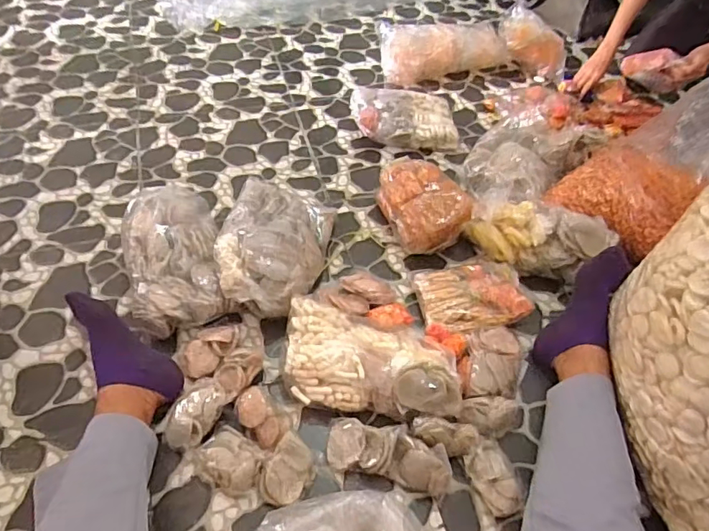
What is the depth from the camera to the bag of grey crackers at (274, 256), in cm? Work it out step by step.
Edge pixels: (301, 193), (243, 305)
Real size parallel to the image plane ≈ 24.7 cm
Apparent size = √((301 − 243)² + (305 − 193)²) = 126 px
Focal length ≈ 510 px
Distance = focal length × real size / apparent size = 510 × 24.7 / 126 = 100.0 cm
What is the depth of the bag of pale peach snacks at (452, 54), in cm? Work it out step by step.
Edge pixels: (380, 55), (509, 54)
Real size parallel to the image plane ≈ 38.0 cm
Apparent size = √((509 − 380)² + (55 − 54)²) = 129 px
Distance = focal length × real size / apparent size = 510 × 38.0 / 129 = 150.2 cm
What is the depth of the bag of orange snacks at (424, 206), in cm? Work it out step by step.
Edge pixels: (377, 203), (472, 203)
Real size parallel to the image plane ≈ 20.5 cm
Apparent size = 472 − 377 = 95 px
Distance = focal length × real size / apparent size = 510 × 20.5 / 95 = 110.1 cm
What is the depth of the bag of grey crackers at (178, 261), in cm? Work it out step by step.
Edge pixels: (152, 187), (188, 327)
Real size parallel to the image plane ≈ 27.1 cm
Apparent size = √((188 − 152)² + (327 − 187)²) = 145 px
Distance = focal length × real size / apparent size = 510 × 27.1 / 145 = 95.3 cm
